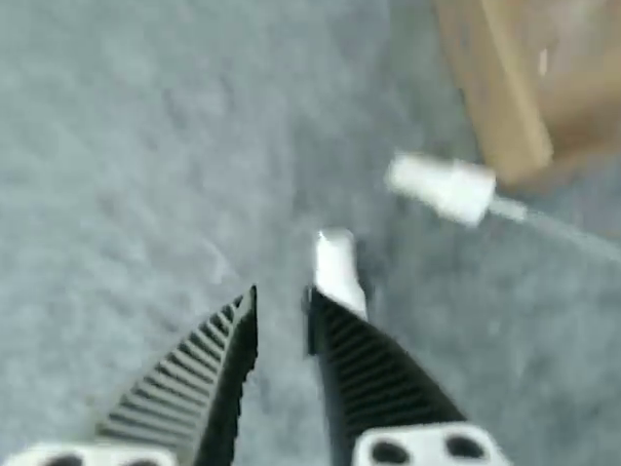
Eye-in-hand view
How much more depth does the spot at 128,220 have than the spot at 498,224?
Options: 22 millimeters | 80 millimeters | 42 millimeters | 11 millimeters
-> 42 millimeters
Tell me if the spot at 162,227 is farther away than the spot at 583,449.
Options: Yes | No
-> Yes
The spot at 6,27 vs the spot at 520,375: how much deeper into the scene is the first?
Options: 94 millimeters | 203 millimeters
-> 94 millimeters
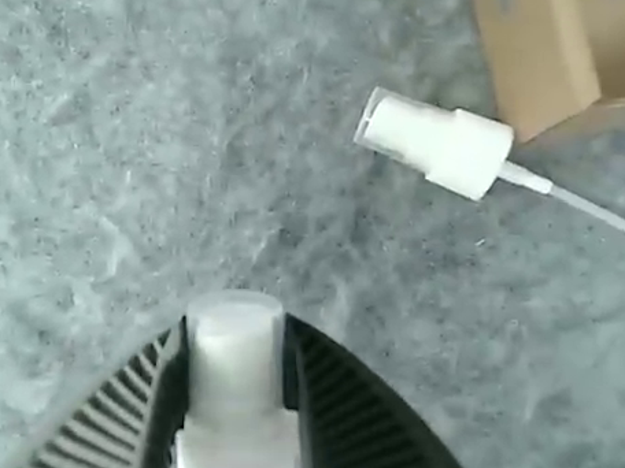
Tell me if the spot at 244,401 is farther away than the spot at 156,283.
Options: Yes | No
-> No
